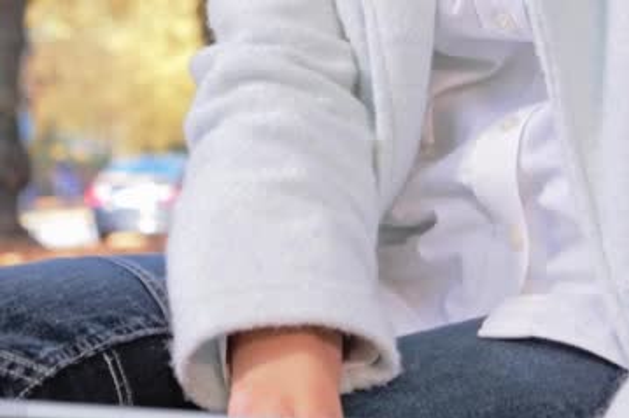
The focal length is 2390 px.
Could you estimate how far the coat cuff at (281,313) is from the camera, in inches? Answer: 54.0
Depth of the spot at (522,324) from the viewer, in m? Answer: 1.513
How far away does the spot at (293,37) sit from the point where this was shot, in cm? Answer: 158.3
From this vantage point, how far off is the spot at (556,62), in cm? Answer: 149.0
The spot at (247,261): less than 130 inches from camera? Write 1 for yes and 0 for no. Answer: 1
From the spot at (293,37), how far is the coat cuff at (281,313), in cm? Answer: 28.0
